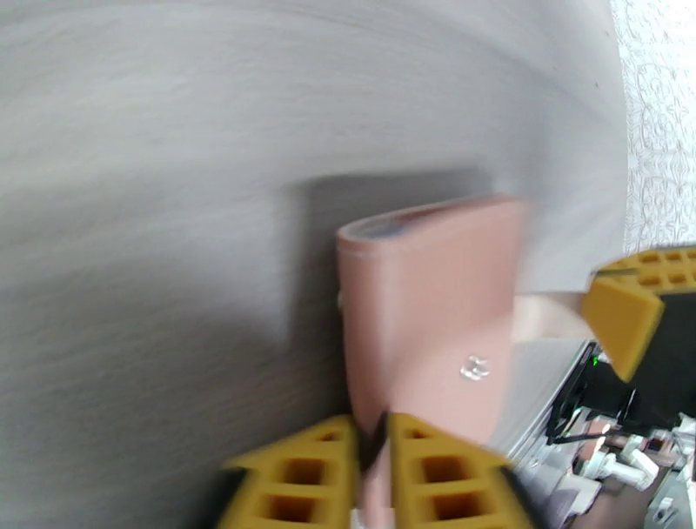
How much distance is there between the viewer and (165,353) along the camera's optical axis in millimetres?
60

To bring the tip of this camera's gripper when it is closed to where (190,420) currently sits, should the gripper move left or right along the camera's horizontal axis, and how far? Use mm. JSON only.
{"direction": "left", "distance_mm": 38}

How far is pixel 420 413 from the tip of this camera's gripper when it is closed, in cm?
1.6

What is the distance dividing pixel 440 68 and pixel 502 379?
4.68 inches

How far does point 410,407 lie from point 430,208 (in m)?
0.055

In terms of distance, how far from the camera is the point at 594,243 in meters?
0.301

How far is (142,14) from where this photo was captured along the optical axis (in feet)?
0.145

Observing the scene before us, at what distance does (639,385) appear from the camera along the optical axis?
3.74 inches

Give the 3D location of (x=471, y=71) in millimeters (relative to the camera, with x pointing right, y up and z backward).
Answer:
(40, 65, -112)

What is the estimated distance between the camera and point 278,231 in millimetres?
74

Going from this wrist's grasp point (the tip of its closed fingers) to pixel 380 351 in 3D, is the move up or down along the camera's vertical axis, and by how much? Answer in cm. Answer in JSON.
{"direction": "up", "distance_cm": 2.8}

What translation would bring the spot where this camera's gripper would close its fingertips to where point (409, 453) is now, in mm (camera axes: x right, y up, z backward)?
(8, 7, 23)

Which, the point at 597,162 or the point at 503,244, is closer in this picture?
the point at 503,244

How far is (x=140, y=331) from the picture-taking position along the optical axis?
0.185 ft

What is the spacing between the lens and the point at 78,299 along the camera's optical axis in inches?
1.86

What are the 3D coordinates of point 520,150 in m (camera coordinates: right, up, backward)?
(0.072, 0.048, -0.147)

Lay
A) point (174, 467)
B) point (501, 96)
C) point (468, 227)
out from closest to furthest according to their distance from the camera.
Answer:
point (174, 467), point (468, 227), point (501, 96)

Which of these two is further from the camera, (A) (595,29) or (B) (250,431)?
(A) (595,29)

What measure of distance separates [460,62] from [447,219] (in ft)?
0.207

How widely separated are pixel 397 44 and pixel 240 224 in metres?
0.065

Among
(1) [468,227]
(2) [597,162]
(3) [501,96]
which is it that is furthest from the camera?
(2) [597,162]

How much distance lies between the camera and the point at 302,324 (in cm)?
8.2

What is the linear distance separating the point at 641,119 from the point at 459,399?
0.693 metres

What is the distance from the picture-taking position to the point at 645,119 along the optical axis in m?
0.474

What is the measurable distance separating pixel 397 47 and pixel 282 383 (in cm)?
9.1

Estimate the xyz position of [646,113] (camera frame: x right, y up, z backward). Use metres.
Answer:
(0.540, 0.270, -0.468)

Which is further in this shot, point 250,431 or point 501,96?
point 501,96
